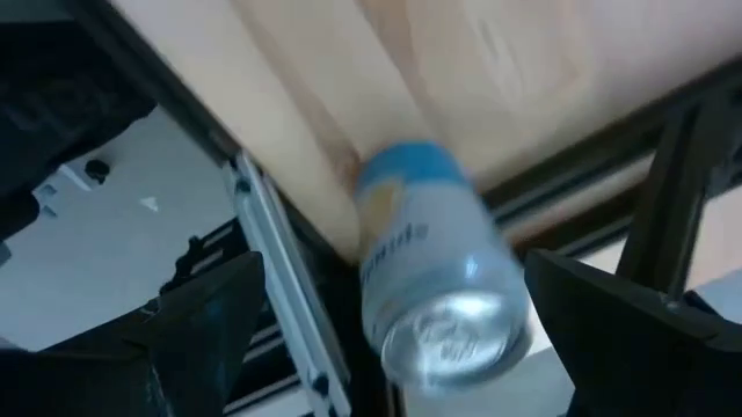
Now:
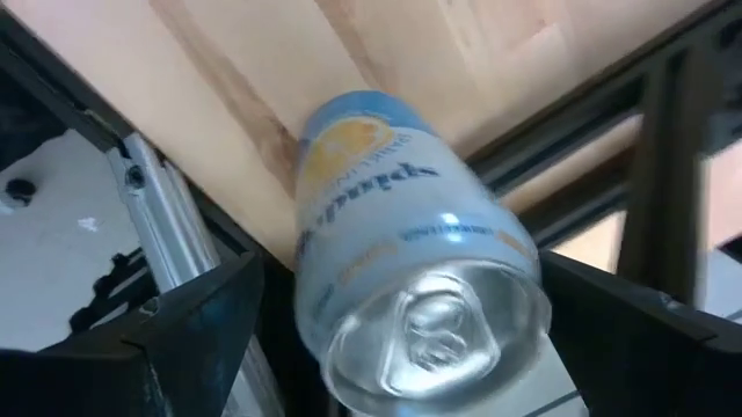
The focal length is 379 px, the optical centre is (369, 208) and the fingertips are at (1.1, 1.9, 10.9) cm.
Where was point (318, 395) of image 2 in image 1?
[374, 372]
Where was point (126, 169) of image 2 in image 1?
[236, 179]
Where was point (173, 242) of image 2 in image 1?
[272, 241]
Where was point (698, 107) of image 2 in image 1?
[705, 156]
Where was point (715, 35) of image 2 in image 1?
[728, 96]
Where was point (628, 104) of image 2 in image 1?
[648, 145]
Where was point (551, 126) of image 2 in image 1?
[575, 162]
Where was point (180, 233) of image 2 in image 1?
[277, 235]
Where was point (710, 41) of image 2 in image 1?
[724, 99]
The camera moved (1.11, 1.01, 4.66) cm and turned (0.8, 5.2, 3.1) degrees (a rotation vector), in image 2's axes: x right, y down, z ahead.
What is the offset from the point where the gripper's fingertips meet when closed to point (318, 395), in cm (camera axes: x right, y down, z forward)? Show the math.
Match in image 1: (374, 372)
Lens distortion: small
Corrected for the turn = (374, 372) rotated by (-0.8, -5.2, -3.1) degrees = (349, 379)
Parallax in x = 349 - 318 = 31 px
Pixels from centre = 349 - 369 = -20 px
Depth = (focal length * move right - pixels from centre * move ahead) / parallax = (379 * 1.11 - (-20) * 4.66) / 31 = (420.69 - (-93.2)) / 31 = 513.89 / 31 = 16.6 cm
Right of the camera = (x - centre x) * depth / focal length = (318 - 369) * 16.6 / 379 = -2.2 cm
Down from the camera = (y - centre y) * depth / focal length = (395 - 208) * 16.6 / 379 = 8.2 cm
Offset = (right, down, depth) - fingertips = (-2.2, 8.2, 16.6) - (1.1, 1.9, 10.9) = (-3.3, 6.3, 5.7) cm
Is that point where the fingertips would close? no
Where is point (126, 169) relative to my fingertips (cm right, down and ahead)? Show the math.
Match in image 1: (236, 179)
Lens distortion: small
Corrected for the turn = (236, 179) rotated by (-0.8, -5.2, -3.1) degrees = (195, 192)
Parallax in x = 195 - 126 = 69 px
Pixels from centre = 195 - 369 = -174 px
Depth = (focal length * move right - pixels from centre * move ahead) / parallax = (379 * 1.11 - (-174) * 4.66) / 69 = (420.69 - (-810.84)) / 69 = 1231.53 / 69 = 17.8 cm
Right of the camera = (x - centre x) * depth / focal length = (126 - 369) * 17.8 / 379 = -11.4 cm
Down from the camera = (y - centre y) * depth / focal length = (169 - 208) * 17.8 / 379 = -1.8 cm
Offset = (right, down, depth) - fingertips = (-11.4, -1.8, 17.8) - (1.1, 1.9, 10.9) = (-12.5, -3.7, 6.9) cm
Is that point where the fingertips would close? no
